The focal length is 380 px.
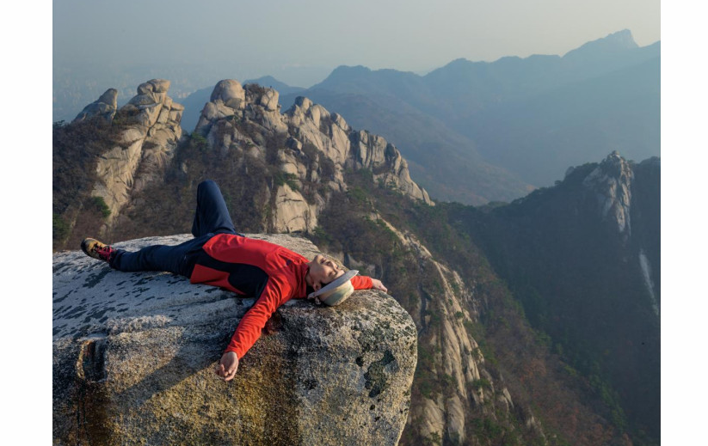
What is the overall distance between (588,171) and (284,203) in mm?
52290

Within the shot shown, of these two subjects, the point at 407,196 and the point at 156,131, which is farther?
the point at 407,196

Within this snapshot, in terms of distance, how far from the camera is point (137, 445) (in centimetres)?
389

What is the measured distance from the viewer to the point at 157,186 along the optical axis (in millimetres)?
27051

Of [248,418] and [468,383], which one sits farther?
[468,383]

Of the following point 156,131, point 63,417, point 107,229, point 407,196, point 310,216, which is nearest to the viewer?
point 63,417

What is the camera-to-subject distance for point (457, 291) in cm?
3875

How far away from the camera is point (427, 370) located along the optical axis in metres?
26.9

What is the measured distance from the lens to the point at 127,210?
24460mm

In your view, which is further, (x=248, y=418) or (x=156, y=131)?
(x=156, y=131)

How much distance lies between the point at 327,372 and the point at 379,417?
1.01 m

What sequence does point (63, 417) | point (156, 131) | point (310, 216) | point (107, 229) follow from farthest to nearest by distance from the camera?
1. point (310, 216)
2. point (156, 131)
3. point (107, 229)
4. point (63, 417)

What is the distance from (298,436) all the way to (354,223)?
31.6m

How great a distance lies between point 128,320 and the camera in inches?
175

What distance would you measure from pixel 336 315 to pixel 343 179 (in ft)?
136

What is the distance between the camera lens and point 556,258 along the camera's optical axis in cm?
5666

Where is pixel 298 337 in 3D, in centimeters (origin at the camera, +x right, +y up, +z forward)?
(-64, -132, 437)

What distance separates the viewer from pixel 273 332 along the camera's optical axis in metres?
4.36

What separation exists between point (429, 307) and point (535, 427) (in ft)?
39.1

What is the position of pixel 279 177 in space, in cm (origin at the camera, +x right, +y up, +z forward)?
(-641, 391, 3252)

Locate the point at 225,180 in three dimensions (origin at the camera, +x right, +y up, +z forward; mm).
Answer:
(-10374, 3480, 30758)

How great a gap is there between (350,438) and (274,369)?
134 centimetres

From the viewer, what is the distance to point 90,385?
3.86 meters
